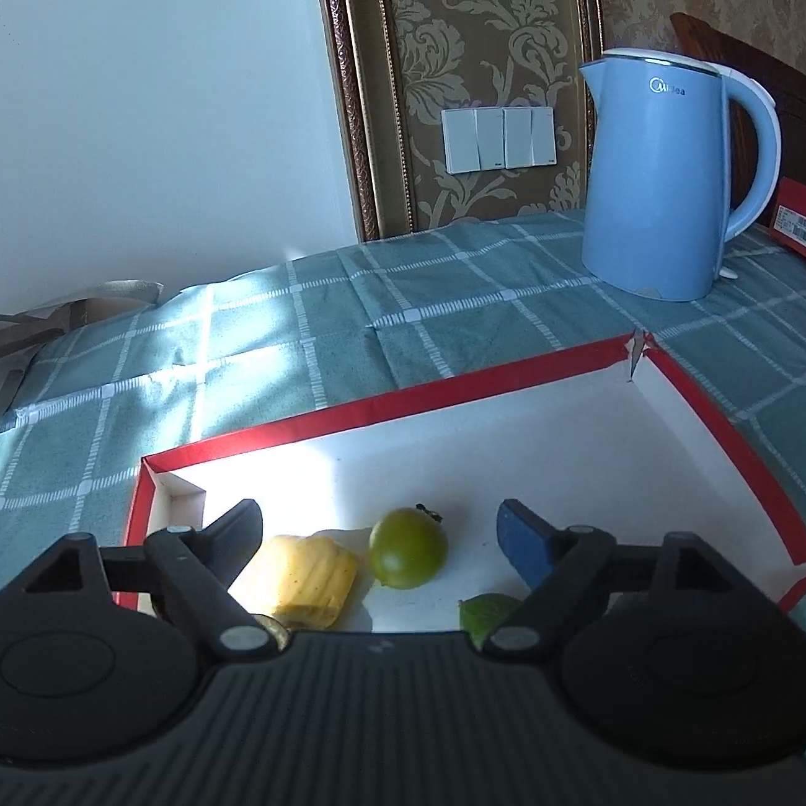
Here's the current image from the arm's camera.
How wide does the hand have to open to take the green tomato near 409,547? 3.4cm
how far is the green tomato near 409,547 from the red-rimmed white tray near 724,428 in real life 18.2cm
